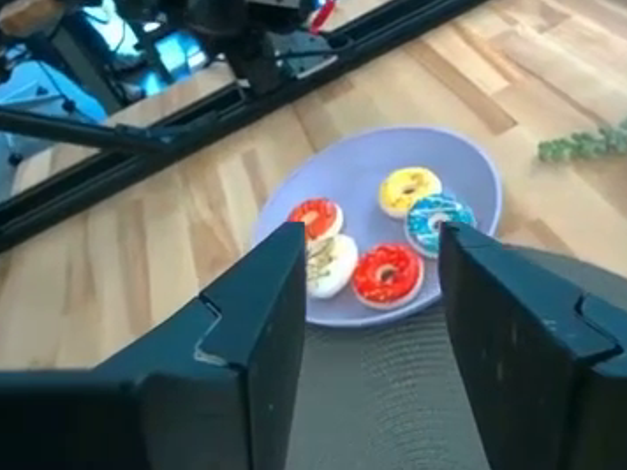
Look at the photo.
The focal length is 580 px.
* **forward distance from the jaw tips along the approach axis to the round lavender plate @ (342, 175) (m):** 0.369
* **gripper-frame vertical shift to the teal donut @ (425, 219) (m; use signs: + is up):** -0.130
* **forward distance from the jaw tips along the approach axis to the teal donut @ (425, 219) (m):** 0.275
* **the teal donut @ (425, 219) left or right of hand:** right
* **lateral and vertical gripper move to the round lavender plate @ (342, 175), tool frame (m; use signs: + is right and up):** -0.001, -0.135
